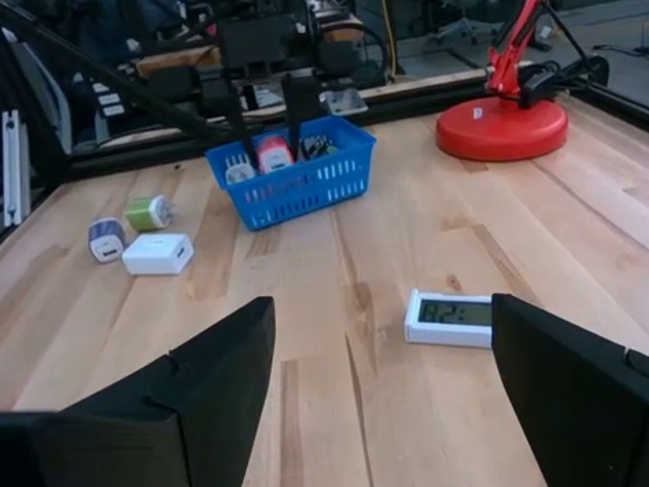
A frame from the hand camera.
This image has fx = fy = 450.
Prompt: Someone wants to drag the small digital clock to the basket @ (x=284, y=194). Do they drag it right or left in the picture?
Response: left

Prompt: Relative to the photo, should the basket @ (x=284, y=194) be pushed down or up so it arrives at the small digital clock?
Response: down

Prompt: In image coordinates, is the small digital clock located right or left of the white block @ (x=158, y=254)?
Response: right

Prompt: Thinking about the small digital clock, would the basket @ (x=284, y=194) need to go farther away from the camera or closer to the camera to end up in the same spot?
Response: closer

